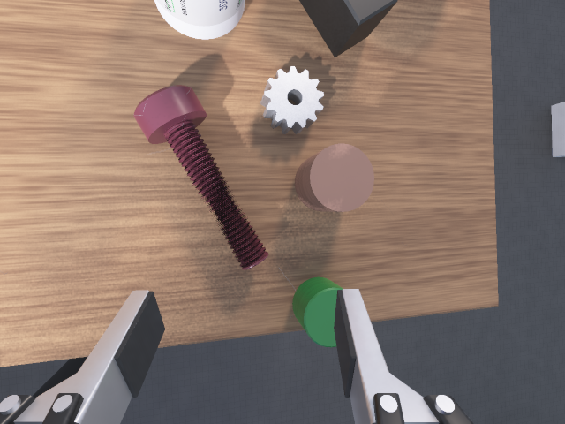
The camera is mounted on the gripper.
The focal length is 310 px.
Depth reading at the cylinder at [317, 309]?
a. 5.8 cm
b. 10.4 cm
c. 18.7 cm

c

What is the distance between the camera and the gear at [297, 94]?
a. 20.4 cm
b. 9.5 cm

a

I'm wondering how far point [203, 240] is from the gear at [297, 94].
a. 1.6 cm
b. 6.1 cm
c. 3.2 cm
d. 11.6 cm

d

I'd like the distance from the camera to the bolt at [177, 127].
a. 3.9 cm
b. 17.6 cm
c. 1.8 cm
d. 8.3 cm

b

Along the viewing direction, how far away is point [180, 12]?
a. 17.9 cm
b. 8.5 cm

a

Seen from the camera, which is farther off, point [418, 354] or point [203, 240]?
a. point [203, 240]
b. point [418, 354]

b

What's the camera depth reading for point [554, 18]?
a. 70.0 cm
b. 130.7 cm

b

